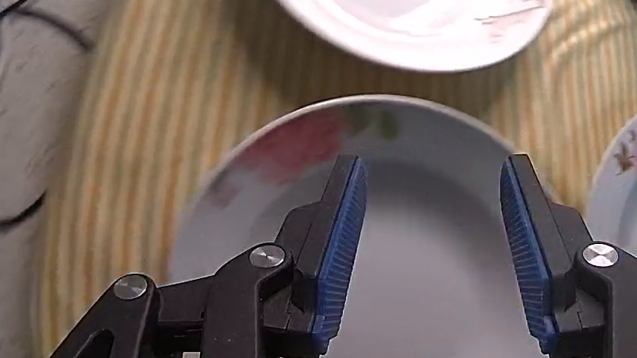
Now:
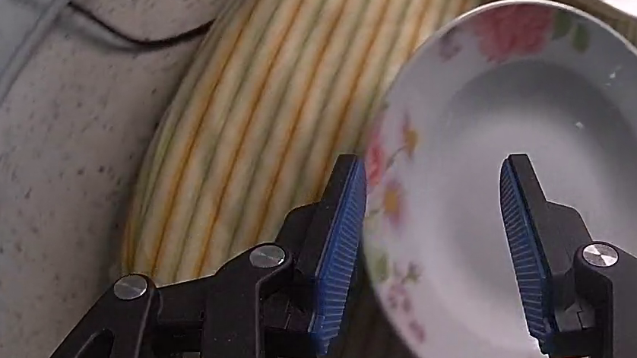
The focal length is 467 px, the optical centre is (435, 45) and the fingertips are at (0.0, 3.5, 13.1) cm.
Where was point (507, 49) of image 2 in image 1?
[297, 167]
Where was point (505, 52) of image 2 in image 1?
[297, 170]
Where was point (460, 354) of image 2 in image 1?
out of view
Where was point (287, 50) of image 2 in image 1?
[100, 214]
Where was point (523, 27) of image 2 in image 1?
[307, 140]
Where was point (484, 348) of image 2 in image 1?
out of view
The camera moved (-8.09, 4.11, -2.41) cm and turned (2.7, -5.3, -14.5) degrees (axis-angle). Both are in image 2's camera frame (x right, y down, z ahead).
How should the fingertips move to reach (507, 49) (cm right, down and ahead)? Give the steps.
Same point in image 1: (297, 167)
Lens distortion: small
With the camera's turn undone = (297, 167) rotated by (-2.7, 5.3, 14.5) degrees = (313, 154)
Shift in x = 313 - 507 = -194 px
Pixels from centre = 313 - 435 = -122 px
Depth = (focal length * move right - pixels from centre * move ahead) / shift = (467 * (-8.09) - (-122) * (-2.41)) / (-194) = (-3778.03 - 294.02) / (-194) = -4072.05 / (-194) = 21.0 cm
Right of the camera = (x - centre x) * depth / focal length = (507 - 435) * 21.0 / 467 = 3.2 cm
Down from the camera = (y - centre y) * depth / focal length = (49 - 45) * 21.0 / 467 = 0.2 cm
From the fingertips = (right, down, depth) - fingertips = (3.2, 0.2, 21.0) - (0.0, 3.5, 13.1) = (3.2, -3.3, 7.9) cm
Would closing now pinch that exact spot? no
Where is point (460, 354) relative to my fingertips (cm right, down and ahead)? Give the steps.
Same point in image 1: out of view, so can't triangulate
Depth by eye ≈ 14.0 cm
Right of the camera ≈ 0.9 cm
Down from the camera ≈ 11.0 cm
From the fingertips = (right, down, depth) - fingertips = (0.9, 11.0, 14.0) - (0.0, 3.5, 13.1) = (0.9, 7.5, 0.9) cm
Would closing now pinch that exact spot? no
